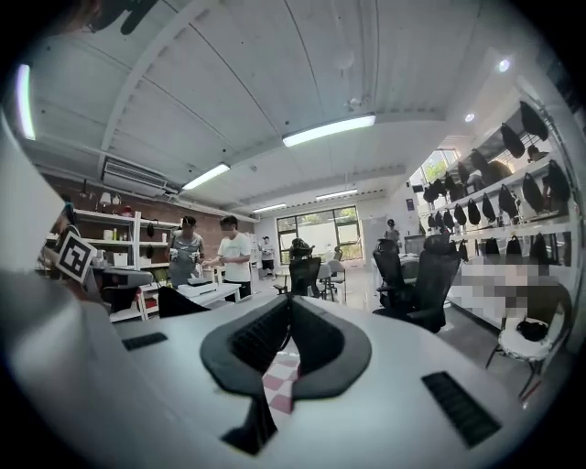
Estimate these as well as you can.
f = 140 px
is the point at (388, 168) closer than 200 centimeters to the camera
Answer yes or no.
No

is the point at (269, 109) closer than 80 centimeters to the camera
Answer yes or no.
No

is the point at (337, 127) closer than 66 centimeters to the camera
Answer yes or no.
No

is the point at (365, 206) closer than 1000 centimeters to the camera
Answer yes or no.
Yes

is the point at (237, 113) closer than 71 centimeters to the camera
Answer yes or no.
No

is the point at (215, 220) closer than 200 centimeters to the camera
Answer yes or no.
No

